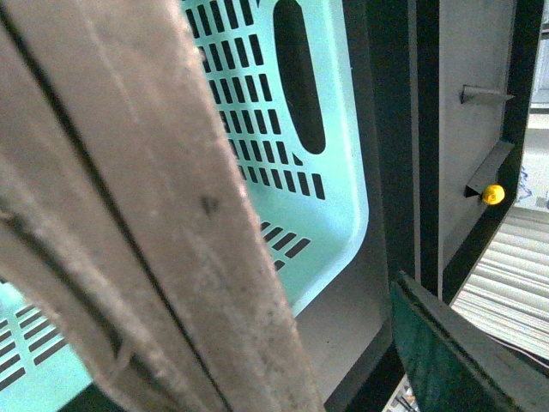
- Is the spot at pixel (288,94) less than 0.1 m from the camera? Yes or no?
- no
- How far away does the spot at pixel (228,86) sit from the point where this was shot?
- approx. 0.321 m
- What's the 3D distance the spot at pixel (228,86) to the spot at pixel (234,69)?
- approx. 0.018 m
